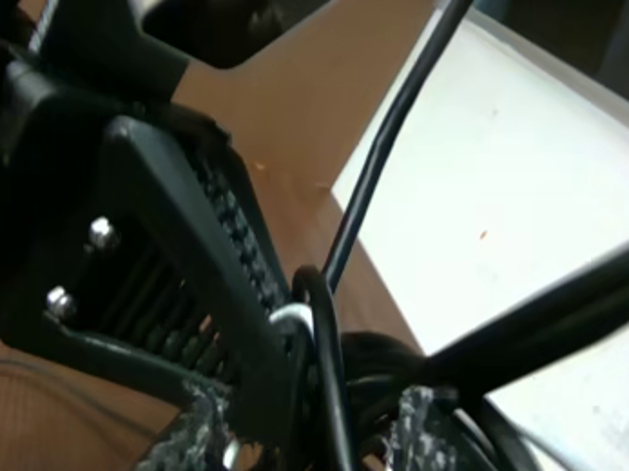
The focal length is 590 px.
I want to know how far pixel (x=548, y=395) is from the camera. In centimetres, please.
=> ~61 centimetres
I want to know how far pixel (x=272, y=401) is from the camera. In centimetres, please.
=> ~13 centimetres
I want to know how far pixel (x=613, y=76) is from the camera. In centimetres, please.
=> ~70 centimetres
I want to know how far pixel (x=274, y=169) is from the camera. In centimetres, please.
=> ~101 centimetres
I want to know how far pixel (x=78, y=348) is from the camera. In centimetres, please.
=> ~14 centimetres
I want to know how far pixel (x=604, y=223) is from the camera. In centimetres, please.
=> ~61 centimetres
